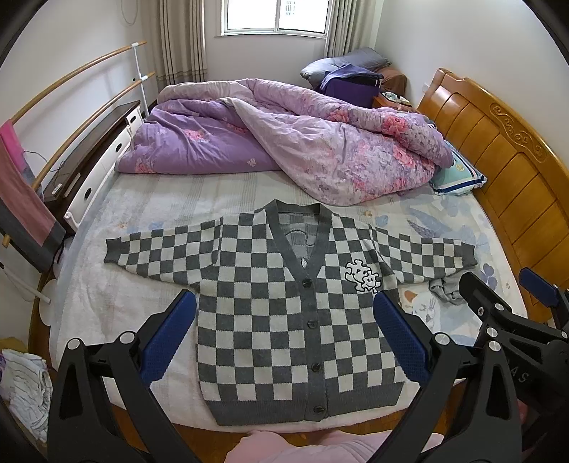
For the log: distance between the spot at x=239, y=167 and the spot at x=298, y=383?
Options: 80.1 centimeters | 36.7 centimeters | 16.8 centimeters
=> 80.1 centimeters
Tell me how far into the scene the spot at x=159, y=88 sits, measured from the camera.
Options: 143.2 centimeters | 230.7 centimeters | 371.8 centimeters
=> 230.7 centimeters
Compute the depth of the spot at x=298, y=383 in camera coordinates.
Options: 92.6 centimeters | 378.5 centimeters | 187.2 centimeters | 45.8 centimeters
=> 45.8 centimeters
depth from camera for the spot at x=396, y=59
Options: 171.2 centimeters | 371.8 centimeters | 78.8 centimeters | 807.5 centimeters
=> 171.2 centimeters
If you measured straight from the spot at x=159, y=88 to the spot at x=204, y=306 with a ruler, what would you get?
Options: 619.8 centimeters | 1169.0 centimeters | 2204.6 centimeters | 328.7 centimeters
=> 328.7 centimeters
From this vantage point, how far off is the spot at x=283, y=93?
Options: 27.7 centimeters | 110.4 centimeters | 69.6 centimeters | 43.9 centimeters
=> 110.4 centimeters
